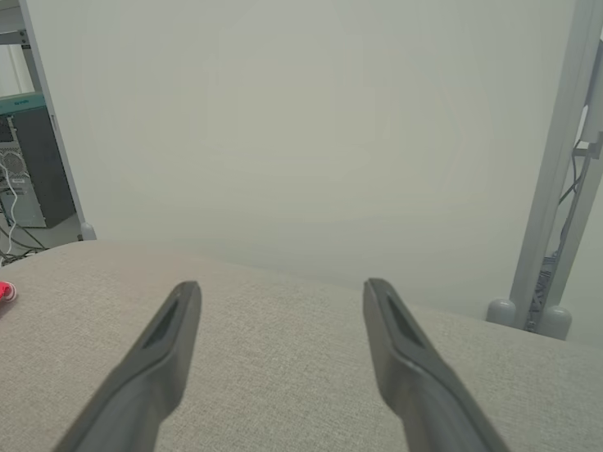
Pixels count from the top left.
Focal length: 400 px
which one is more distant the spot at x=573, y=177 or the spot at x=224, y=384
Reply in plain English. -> That would be the spot at x=573, y=177.
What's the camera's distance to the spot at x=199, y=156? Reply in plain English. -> 81.1cm, roughly.
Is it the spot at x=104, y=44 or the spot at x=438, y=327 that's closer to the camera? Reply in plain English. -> The spot at x=438, y=327, I think.
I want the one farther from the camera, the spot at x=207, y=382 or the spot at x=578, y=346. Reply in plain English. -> Looks like the spot at x=578, y=346.
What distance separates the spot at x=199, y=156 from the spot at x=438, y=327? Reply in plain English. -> The distance is about 58.7cm.
